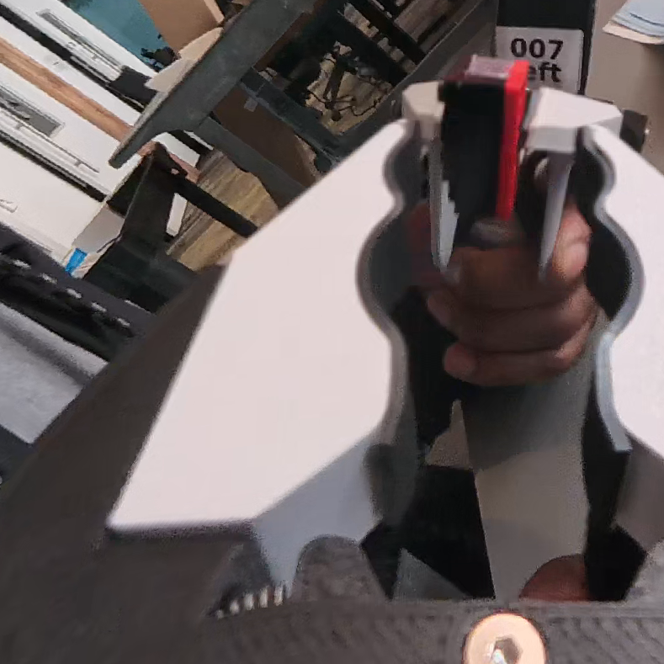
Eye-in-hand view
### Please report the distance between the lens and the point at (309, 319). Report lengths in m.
0.090

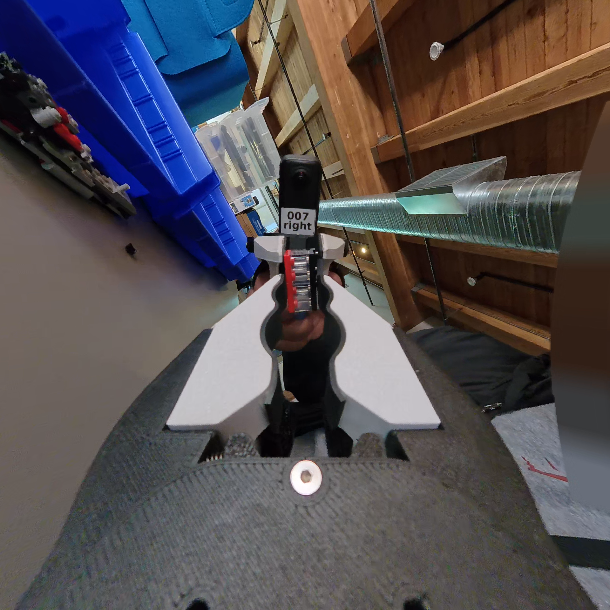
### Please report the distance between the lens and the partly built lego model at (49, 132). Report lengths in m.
0.158

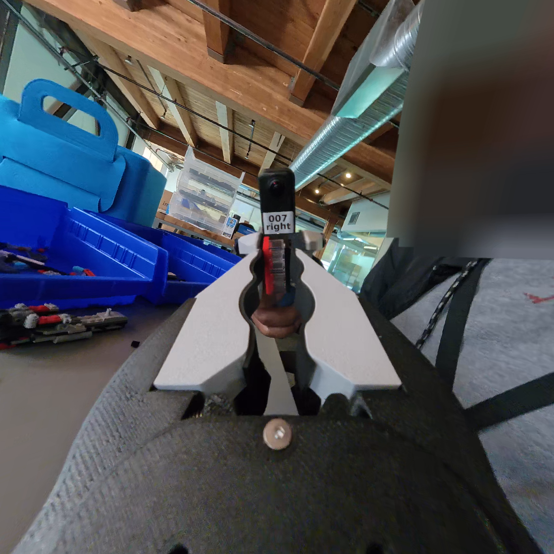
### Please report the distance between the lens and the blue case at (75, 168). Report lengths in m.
0.524

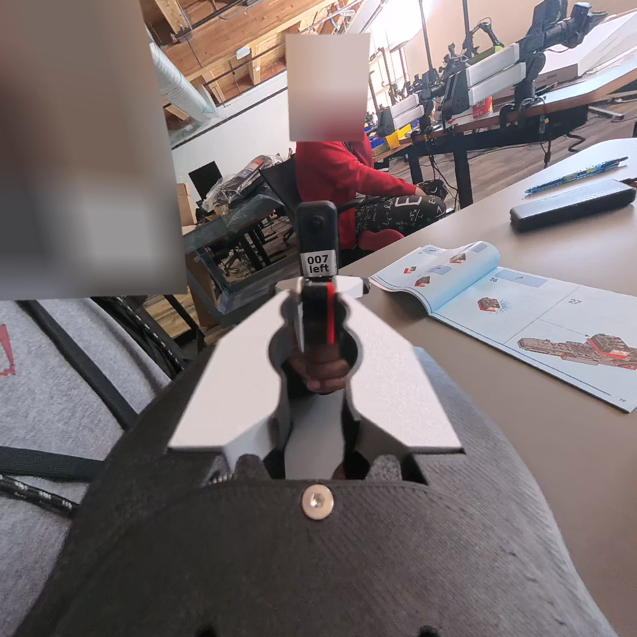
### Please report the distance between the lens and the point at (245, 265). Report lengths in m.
3.797

